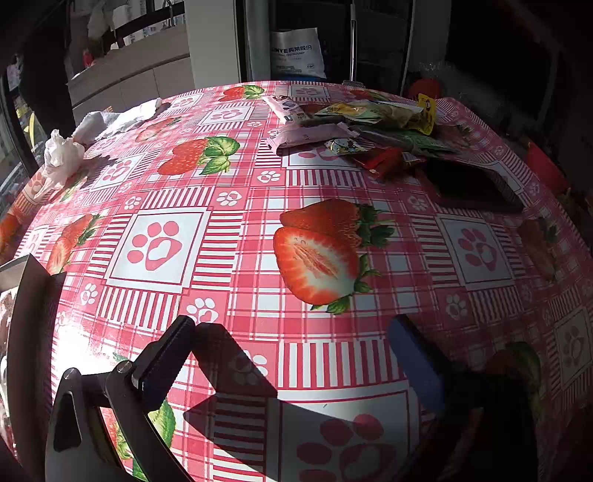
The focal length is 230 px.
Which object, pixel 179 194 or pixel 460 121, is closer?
pixel 179 194

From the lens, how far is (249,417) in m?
0.08

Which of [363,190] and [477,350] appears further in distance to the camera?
[363,190]

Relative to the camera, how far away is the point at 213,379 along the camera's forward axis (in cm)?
9.4

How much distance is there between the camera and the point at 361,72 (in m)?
1.04

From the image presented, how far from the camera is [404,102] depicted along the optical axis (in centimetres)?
35.8

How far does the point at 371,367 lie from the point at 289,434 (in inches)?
2.02

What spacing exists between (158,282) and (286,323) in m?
0.08

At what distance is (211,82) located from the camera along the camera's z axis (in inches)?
40.76

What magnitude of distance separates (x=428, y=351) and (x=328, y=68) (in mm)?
1405

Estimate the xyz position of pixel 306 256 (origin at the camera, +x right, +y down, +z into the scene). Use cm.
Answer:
(0.9, 0.2, 13.6)

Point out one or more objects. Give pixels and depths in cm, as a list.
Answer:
- dark flat tray (474, 185): 17.8 cm
- pink packet (307, 135): 21.5 cm

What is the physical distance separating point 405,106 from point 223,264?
31.5 centimetres

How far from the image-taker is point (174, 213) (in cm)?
16.0

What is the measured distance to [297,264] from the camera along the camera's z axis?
13.3 centimetres

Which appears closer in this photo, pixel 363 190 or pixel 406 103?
pixel 363 190

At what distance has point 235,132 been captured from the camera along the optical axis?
9.50 inches

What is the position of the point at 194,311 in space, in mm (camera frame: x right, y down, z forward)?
(-54, 32, 115)
